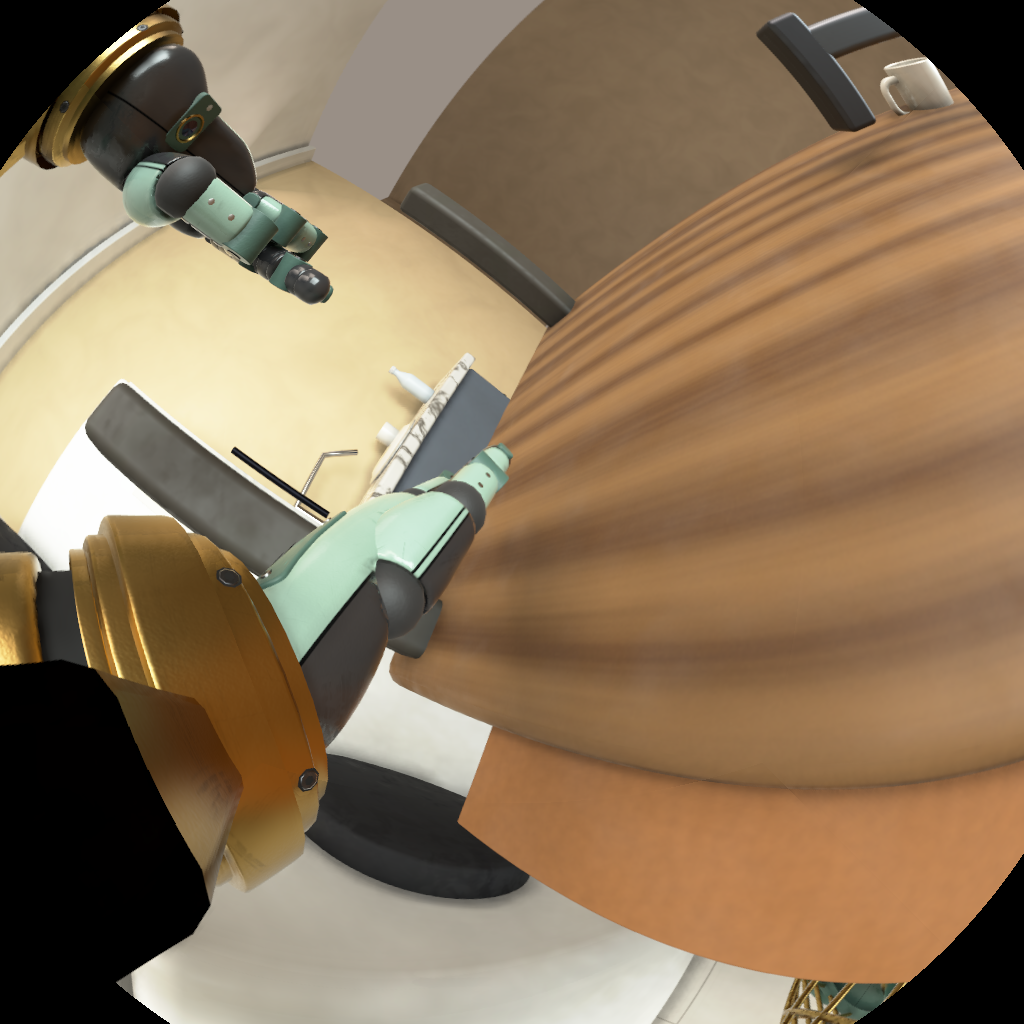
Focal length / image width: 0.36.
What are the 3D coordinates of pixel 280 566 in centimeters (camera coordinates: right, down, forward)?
(-4.6, 1.1, 6.3)

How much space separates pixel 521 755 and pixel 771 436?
0.175 m

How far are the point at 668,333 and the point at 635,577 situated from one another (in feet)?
0.613

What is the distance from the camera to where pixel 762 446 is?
4.74 inches

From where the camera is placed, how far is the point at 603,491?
19.2 centimetres

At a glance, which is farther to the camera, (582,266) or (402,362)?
(582,266)

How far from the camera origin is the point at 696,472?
144 mm

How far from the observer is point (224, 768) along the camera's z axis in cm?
2.0

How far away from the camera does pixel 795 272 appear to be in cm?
14.2

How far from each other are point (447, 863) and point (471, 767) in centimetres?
58.3

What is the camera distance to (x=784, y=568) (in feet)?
0.299

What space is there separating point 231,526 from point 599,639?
22.3 centimetres

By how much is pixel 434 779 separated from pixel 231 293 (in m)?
1.938

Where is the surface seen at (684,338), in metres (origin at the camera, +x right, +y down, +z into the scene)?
(0.113, -0.114, 0.207)

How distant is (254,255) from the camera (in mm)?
74

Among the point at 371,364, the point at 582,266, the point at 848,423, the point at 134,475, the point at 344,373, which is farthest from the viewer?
the point at 582,266

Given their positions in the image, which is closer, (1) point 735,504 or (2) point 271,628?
(2) point 271,628

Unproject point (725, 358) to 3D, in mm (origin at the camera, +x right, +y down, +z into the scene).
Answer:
(114, -82, 164)

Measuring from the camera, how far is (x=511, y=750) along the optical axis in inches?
6.04

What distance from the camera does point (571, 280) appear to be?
14.633 feet

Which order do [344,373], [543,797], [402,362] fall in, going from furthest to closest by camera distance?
[402,362] → [344,373] → [543,797]

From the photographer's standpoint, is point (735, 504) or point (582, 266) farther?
point (582, 266)

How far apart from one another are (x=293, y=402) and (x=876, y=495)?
59.07 inches
